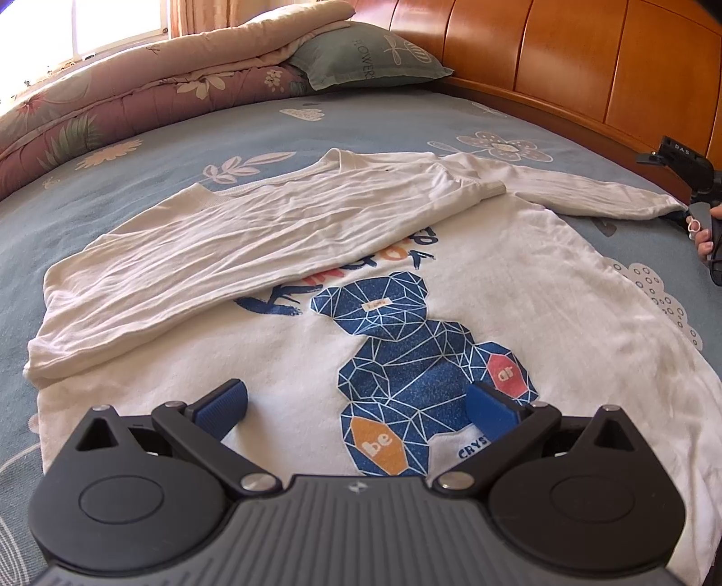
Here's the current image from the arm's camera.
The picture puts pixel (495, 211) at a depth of 11in.
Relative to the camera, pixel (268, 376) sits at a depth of 6in.
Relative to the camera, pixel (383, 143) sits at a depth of 17in.
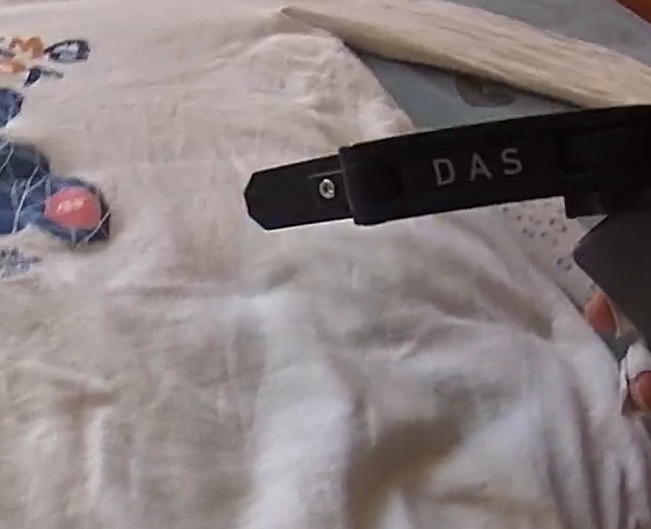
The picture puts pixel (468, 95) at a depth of 17in.
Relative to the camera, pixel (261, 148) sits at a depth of 12in.
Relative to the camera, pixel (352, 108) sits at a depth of 14in.
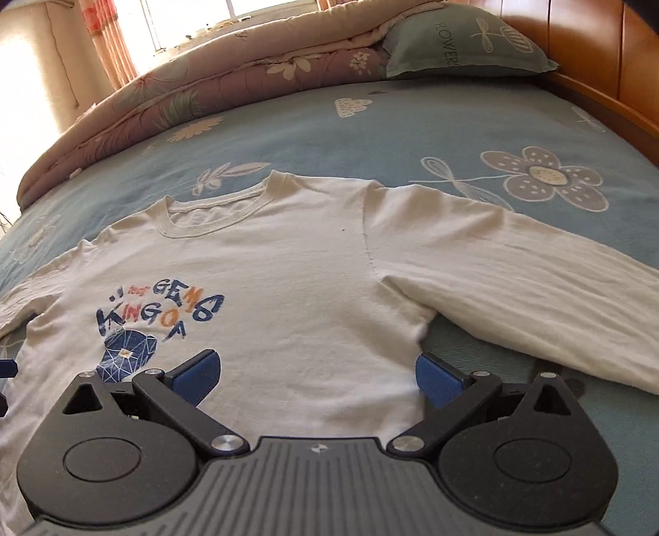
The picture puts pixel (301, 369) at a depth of 7in.
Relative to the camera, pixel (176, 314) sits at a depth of 9in.
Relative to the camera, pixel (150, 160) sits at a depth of 21in.
